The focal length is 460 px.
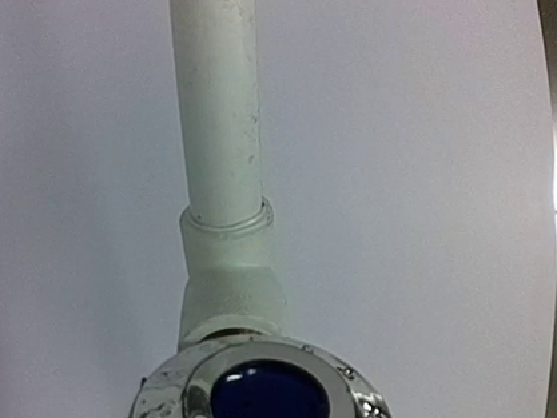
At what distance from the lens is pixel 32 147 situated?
20.56 inches

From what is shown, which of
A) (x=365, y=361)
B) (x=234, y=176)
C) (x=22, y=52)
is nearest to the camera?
(x=234, y=176)

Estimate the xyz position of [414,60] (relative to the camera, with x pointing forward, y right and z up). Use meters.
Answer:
(0.600, 0.189, 0.207)

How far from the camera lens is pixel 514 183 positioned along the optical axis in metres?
0.637

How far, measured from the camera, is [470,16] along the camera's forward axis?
2.008 feet

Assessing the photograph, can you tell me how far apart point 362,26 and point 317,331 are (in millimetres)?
415

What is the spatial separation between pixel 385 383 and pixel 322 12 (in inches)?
20.47

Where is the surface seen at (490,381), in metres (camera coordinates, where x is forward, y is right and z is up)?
(0.648, 0.344, -0.267)

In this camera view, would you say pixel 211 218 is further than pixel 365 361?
No

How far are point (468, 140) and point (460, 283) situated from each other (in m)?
0.205

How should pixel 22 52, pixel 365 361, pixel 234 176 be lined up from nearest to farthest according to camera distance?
pixel 234 176
pixel 22 52
pixel 365 361

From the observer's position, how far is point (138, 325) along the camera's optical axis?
0.555 metres

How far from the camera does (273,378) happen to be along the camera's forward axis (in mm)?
60

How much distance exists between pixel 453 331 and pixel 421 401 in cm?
11.5

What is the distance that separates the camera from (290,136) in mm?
577

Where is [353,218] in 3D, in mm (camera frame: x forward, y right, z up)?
(596, 97, -12)

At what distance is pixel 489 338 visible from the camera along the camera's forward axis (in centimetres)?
64.2

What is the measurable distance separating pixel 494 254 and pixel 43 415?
695 millimetres

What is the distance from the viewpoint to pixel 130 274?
0.551m

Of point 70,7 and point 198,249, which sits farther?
point 70,7

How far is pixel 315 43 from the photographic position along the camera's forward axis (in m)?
0.576

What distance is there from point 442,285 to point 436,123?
8.92 inches

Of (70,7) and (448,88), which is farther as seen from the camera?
(448,88)
